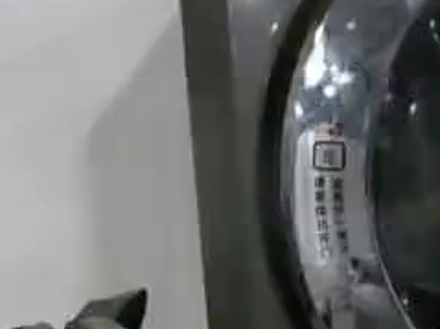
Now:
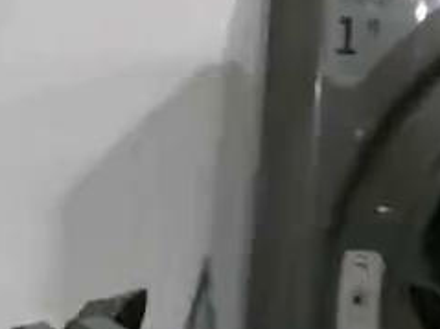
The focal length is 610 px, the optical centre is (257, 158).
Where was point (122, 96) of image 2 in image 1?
[121, 36]
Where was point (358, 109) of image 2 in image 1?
[269, 3]
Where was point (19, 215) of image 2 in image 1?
[49, 168]
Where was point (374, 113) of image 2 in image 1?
[287, 5]
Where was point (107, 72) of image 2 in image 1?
[102, 16]
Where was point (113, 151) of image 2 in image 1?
[123, 91]
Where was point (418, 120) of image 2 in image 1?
[336, 3]
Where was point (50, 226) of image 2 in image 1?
[79, 173]
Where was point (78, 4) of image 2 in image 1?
out of view
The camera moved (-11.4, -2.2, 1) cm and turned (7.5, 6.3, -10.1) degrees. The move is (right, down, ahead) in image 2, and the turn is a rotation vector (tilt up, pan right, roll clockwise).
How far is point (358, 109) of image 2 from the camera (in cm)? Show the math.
Same point in image 1: (269, 3)
Lens distortion: small
Corrected for the turn = (269, 3) rotated by (-7.5, -6.3, 10.1) degrees = (222, 84)
Disparity in x = 222 - 358 = -136 px
Pixels from centre = 222 - 257 = -35 px
Depth = (focal length × move right - pixels from centre × move ahead) / disparity = (610 × (-11.4) - (-35) × 1) / (-136) = (-6954 - (-35)) / (-136) = -6919 / (-136) = 50.9 cm
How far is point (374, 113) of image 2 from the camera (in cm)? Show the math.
Same point in image 1: (287, 5)
Lens distortion: small
Corrected for the turn = (287, 5) rotated by (-7.5, -6.3, 10.1) degrees = (239, 89)
Disparity in x = 239 - 374 = -135 px
Pixels from centre = 239 - 257 = -18 px
Depth = (focal length × move right - pixels from centre × move ahead) / disparity = (610 × (-11.4) - (-18) × 1) / (-135) = (-6954 - (-18)) / (-135) = -6936 / (-135) = 51.4 cm
